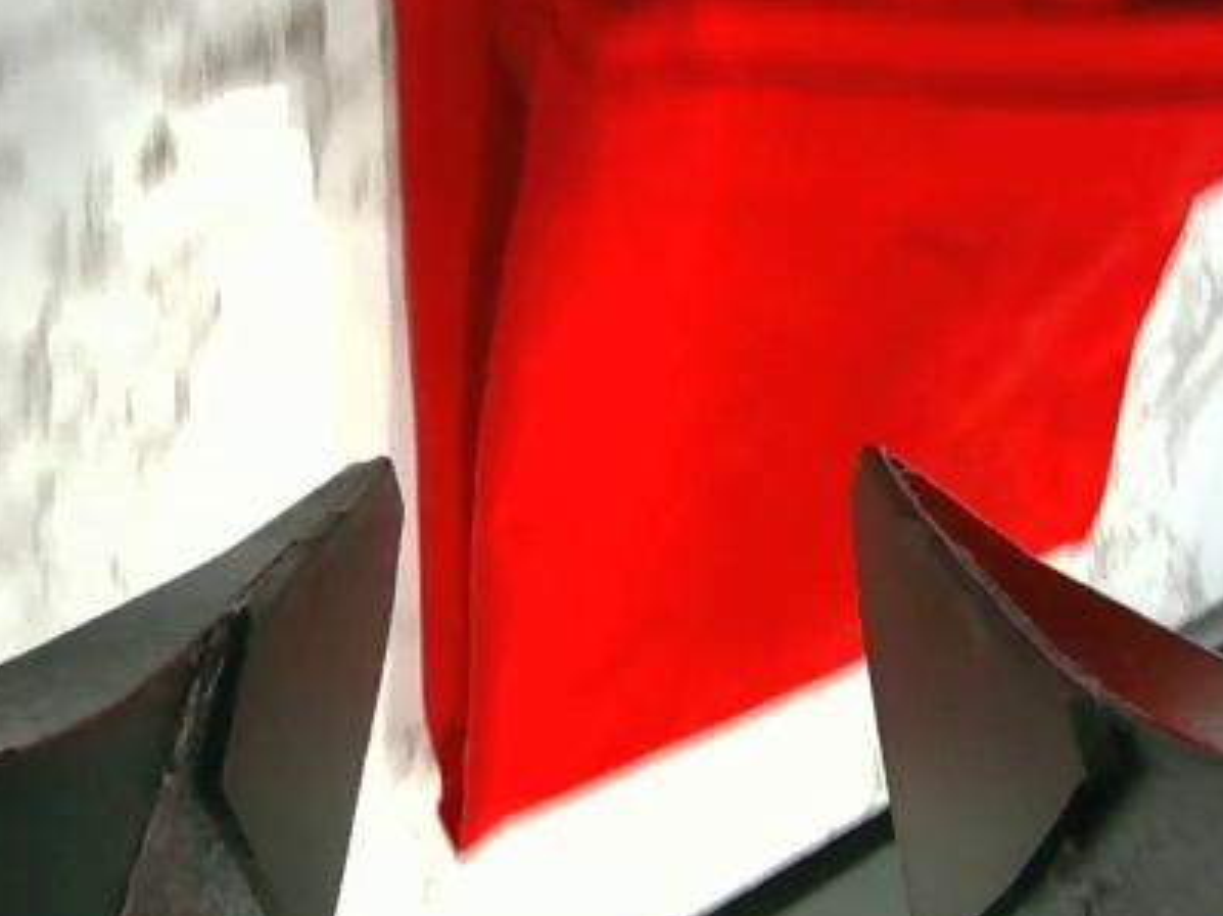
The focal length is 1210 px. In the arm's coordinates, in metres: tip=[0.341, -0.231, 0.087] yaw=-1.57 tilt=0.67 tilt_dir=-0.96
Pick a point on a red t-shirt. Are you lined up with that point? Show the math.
Red t-shirt: at (862, 206)
Going straight down, the gripper lands at: (375, 253)
Gap right in the image ≈ 0.090 m
Gap up in the image ≈ -0.005 m, after correcting for the viewing angle (in raw pixels, the point is above the landing spot)
Image right, in the arm's axes = (cos(yaw), sin(yaw)) = (cos(-1.57), sin(-1.57)) = (0.001, -1.000)
Image up, in the arm's axes = (-sin(yaw), cos(yaw)) = (1.000, 0.001)
Move = gap right × image right + gap up × image up = 0.090 × (0.001, -1.000) + (-0.005) × (1.000, 0.001) = (-0.005, -0.090) m
New position = tip + move = (0.341, -0.231) + (-0.005, -0.090) = (0.336, -0.321) m
Distance to move = √((-0.005)² + (-0.090)²) = 0.090 m
Lined up (within 0.02 m)? 0.090 ≥ 0.02, so no
